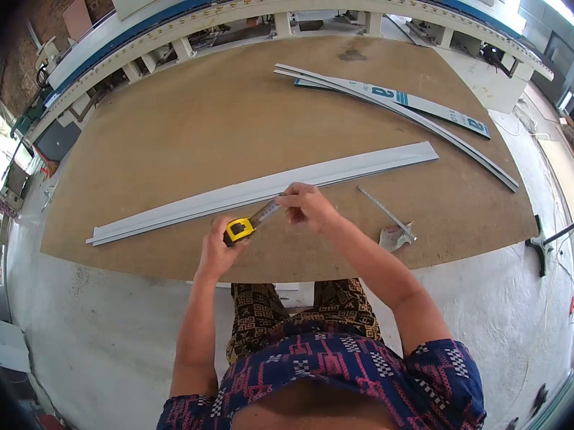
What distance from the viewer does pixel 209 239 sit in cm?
39.5

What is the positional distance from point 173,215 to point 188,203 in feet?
0.197

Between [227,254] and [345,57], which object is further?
[345,57]

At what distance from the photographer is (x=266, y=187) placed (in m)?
0.493

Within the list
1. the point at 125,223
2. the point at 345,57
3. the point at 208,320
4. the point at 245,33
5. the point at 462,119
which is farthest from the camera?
the point at 245,33

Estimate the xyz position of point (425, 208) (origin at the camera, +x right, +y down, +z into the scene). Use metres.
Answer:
(0.375, -0.015, 0.513)

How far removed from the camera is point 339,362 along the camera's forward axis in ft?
0.660

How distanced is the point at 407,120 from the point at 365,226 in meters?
0.433

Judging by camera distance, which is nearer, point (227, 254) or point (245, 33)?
point (227, 254)

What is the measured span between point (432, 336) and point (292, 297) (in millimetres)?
822

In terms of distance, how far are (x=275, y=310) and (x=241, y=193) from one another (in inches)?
12.88

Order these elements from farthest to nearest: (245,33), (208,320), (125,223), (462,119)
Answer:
(245,33)
(462,119)
(125,223)
(208,320)

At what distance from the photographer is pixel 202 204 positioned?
500 millimetres

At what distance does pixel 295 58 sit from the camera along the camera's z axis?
33.61 inches

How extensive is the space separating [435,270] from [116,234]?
1.450 metres

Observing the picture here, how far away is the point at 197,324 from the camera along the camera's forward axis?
341mm

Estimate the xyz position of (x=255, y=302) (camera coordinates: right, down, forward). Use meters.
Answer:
(-0.085, 0.238, 0.559)

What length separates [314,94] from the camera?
2.287 feet

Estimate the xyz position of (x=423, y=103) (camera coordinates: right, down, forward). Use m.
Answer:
(0.518, -0.422, 0.639)

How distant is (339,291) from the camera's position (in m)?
0.517

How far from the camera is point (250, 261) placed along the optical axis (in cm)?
52.2

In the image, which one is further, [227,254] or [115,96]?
[115,96]

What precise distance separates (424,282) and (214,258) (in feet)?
3.569
